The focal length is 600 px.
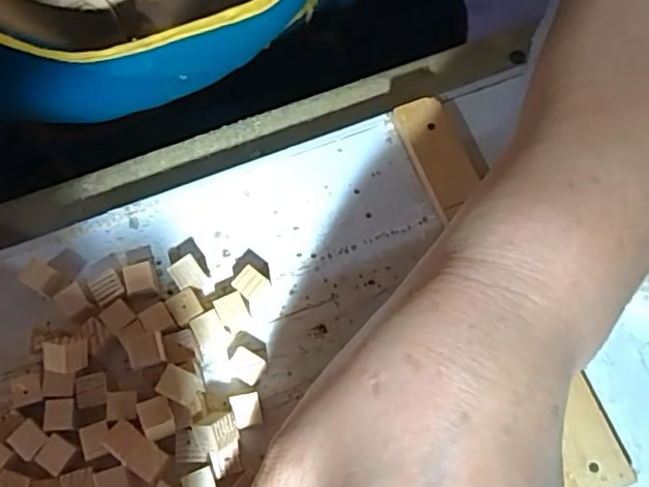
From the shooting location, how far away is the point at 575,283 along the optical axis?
14.8 cm

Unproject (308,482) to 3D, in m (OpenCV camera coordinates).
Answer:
(-0.004, 0.058, 0.140)

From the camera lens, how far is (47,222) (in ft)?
0.813

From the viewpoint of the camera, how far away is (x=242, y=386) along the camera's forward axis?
20.6cm

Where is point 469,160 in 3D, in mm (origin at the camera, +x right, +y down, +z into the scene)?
(54, -30, 229)

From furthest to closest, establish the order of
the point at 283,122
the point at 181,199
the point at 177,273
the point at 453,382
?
the point at 283,122
the point at 181,199
the point at 177,273
the point at 453,382

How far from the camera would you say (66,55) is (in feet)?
0.643

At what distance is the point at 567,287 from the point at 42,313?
0.178m

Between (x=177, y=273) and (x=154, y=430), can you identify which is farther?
(x=177, y=273)

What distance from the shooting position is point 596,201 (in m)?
0.150

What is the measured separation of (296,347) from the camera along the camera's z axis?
212 millimetres

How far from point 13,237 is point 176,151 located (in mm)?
76

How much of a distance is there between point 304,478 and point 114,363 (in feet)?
0.326

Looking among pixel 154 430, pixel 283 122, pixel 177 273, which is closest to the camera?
pixel 154 430

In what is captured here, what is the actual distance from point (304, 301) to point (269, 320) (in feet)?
0.048

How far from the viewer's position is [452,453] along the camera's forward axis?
12.4 cm

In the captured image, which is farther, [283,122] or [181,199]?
[283,122]

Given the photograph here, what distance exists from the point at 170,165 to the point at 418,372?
0.539 feet

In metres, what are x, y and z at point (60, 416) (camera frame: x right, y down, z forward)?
(-0.088, 0.058, 0.193)

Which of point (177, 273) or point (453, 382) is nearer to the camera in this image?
point (453, 382)

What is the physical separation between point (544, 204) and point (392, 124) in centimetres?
10.2

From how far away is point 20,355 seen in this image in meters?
0.211

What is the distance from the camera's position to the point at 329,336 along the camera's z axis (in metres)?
0.213
